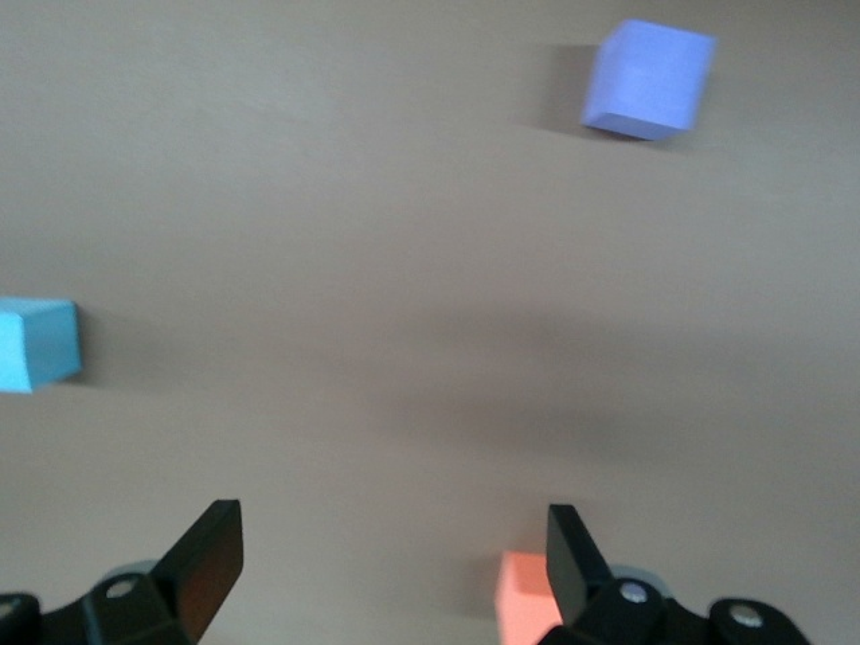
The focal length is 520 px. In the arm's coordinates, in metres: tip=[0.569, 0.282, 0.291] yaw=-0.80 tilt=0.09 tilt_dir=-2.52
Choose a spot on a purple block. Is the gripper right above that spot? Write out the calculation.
Purple block: pixel (647, 81)
Where the gripper would land: (422, 325)
Error right in the image ≈ 0.157 m
Error up in the image ≈ 0.182 m
Image right, in the arm's axes = (cos(yaw), sin(yaw)) = (cos(-0.80), sin(-0.80)) = (0.697, -0.717)
Image up, in the arm's axes = (-sin(yaw), cos(yaw)) = (0.717, 0.697)
Move = error right · image right + error up · image up = 0.157 · (0.697, -0.717) + 0.182 · (0.717, 0.697) = (0.240, 0.014) m
Goal = tip + move = (0.569, 0.282) + (0.240, 0.014) = (0.809, 0.296) m
Distance to move = √(0.240² + 0.014²) = 0.240 m
Lined up (within 0.02 m)? 0.240 ≥ 0.02, so no
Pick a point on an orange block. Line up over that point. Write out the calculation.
Orange block: pixel (523, 599)
Where the gripper would land: (422, 325)
Error right in the image ≈ 0.086 m
Error up in the image ≈ -0.231 m
Image right, in the arm's axes = (cos(yaw), sin(yaw)) = (cos(-0.80), sin(-0.80)) = (0.697, -0.717)
Image up, in the arm's axes = (-sin(yaw), cos(yaw)) = (0.717, 0.697)
Move = error right · image right + error up · image up = 0.086 · (0.697, -0.717) + (-0.231) · (0.717, 0.697) = (-0.106, -0.223) m
Goal = tip + move = (0.569, 0.282) + (-0.106, -0.223) = (0.463, 0.059) m
Distance to move = √((-0.106)² + (-0.223)²) = 0.247 m
Lined up before moving (within 0.02 m)? 0.247 ≥ 0.02, so no
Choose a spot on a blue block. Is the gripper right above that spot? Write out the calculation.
Blue block: pixel (36, 344)
Where the gripper would land: (422, 325)
Error right in the image ≈ -0.309 m
Error up in the image ≈ -0.005 m
Image right, in the arm's axes = (cos(yaw), sin(yaw)) = (cos(-0.80), sin(-0.80)) = (0.697, -0.717)
Image up, in the arm's axes = (-sin(yaw), cos(yaw)) = (0.717, 0.697)
Move = error right · image right + error up · image up = -0.309 · (0.697, -0.717) + (-0.005) · (0.717, 0.697) = (-0.219, 0.218) m
Goal = tip + move = (0.569, 0.282) + (-0.219, 0.218) = (0.350, 0.500) m
Distance to move = √((-0.219)² + 0.218²) = 0.309 m
Lined up (within 0.02 m)? 0.309 ≥ 0.02, so no
